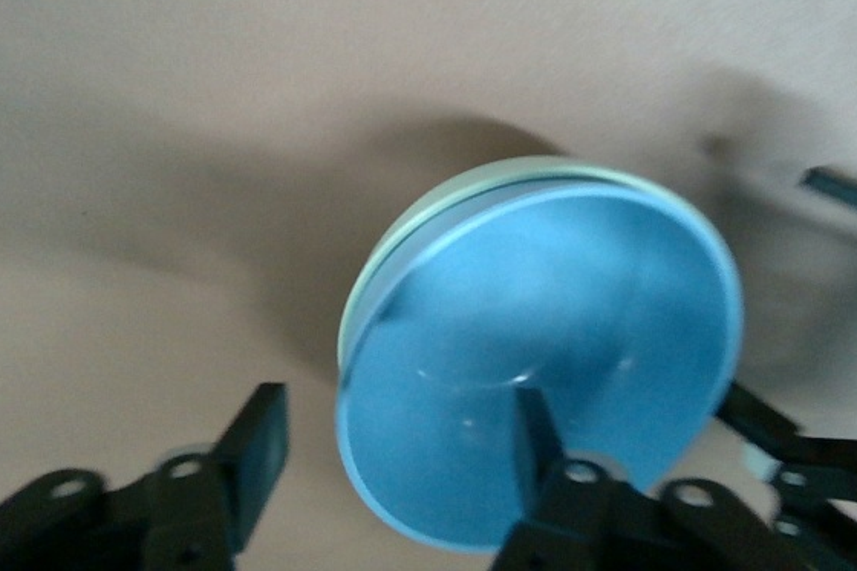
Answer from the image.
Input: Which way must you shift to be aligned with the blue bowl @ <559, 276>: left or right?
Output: Right
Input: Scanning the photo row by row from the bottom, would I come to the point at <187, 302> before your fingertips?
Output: No
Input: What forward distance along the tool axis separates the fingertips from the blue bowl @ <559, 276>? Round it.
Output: 0.07 meters
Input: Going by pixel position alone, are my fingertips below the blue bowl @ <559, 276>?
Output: Yes
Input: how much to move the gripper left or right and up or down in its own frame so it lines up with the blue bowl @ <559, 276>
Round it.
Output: Right: 0.06 meters; up: 0.03 meters
